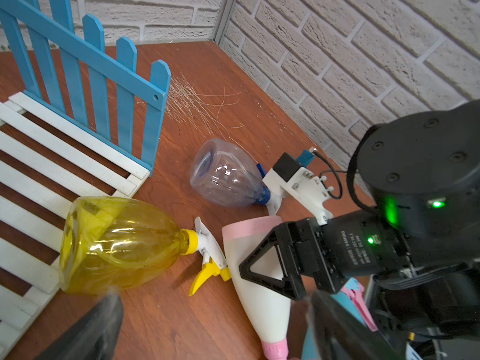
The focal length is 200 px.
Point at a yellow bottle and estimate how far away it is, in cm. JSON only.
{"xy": [123, 240], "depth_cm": 18.1}
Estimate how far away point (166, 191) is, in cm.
32.8
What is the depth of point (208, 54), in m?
0.612
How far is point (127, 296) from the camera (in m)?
0.240
